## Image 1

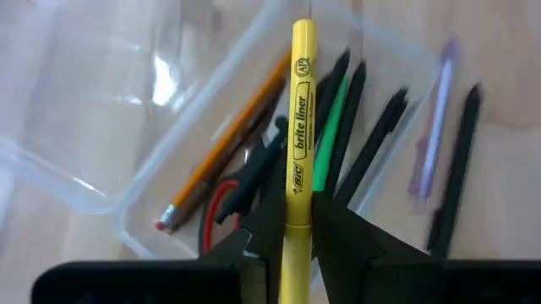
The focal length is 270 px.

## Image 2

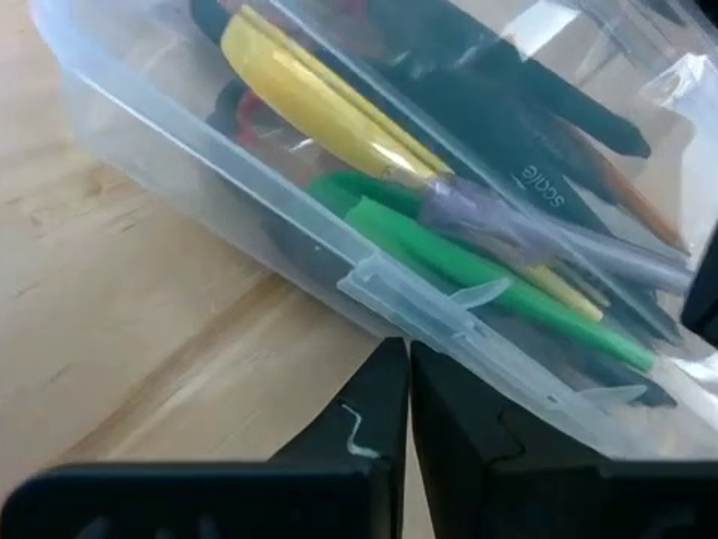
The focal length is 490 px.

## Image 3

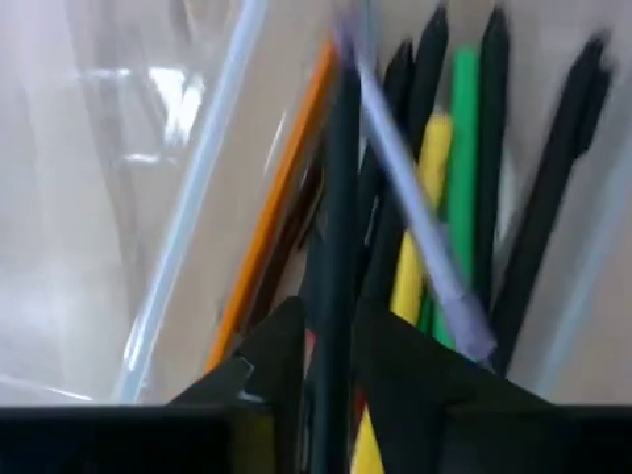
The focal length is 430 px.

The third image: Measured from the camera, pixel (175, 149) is 20.6 centimetres away.
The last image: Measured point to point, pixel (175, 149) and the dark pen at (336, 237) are 10.2 centimetres apart.
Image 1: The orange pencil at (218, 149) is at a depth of 22.4 centimetres.
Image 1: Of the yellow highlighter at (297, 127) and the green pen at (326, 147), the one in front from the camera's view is the yellow highlighter.
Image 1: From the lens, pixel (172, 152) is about 23.2 centimetres away.
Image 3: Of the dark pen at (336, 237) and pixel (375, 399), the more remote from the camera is the dark pen at (336, 237).
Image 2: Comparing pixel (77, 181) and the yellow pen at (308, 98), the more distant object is the yellow pen at (308, 98).
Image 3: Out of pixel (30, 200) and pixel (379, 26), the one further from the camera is pixel (30, 200).
